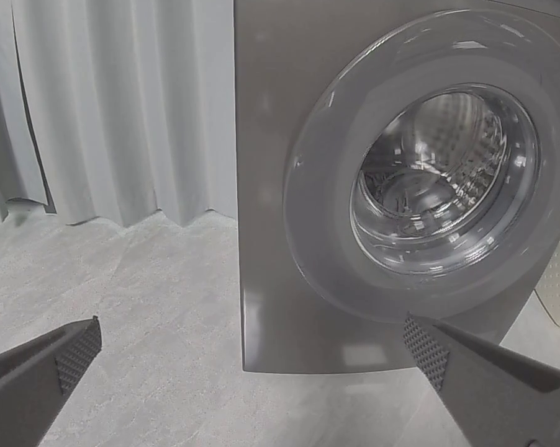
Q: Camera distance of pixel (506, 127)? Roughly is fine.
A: 42 cm
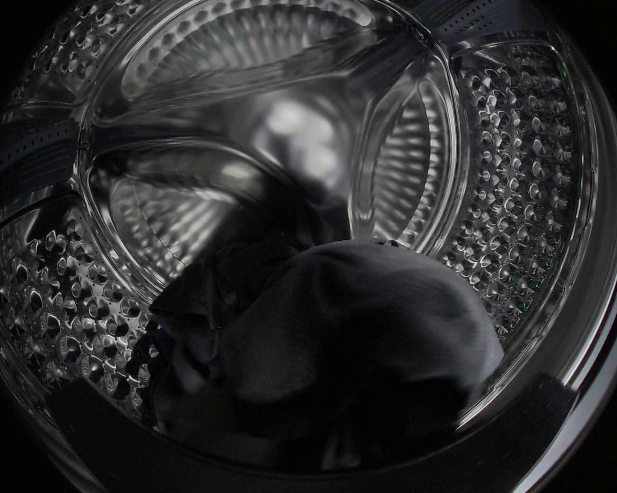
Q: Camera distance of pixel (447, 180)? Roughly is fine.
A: 21 cm
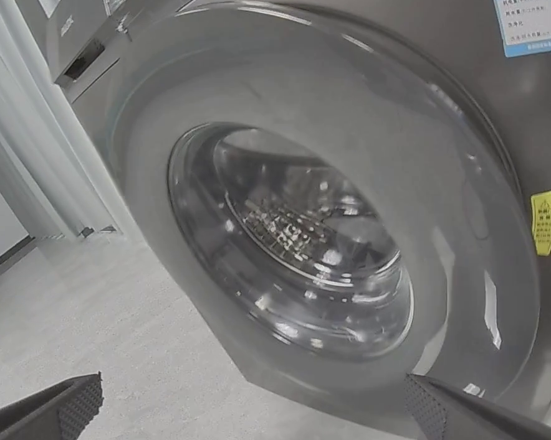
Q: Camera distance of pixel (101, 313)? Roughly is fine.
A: 138 cm
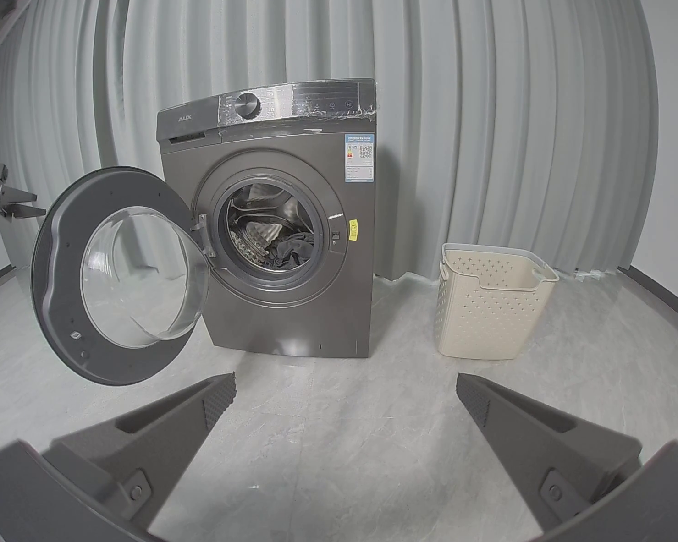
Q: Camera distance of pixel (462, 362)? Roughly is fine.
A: 79 cm
